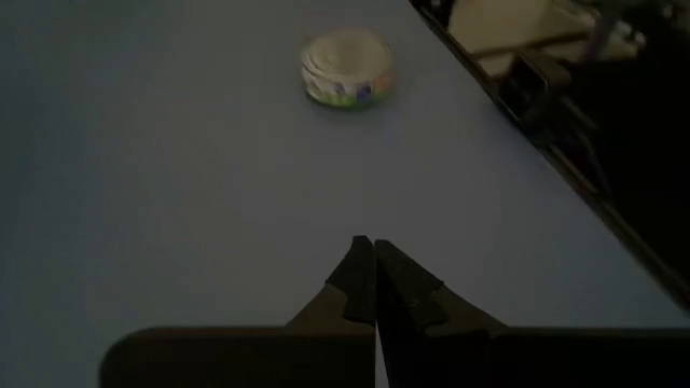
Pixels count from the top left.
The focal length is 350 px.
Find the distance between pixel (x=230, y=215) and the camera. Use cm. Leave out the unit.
25.8
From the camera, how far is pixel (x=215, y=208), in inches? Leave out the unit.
10.3
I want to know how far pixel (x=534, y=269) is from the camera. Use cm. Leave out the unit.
23.7
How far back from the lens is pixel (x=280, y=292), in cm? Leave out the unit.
22.6
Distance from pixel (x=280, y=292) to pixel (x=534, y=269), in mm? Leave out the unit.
172
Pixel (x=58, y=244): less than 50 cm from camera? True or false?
True.
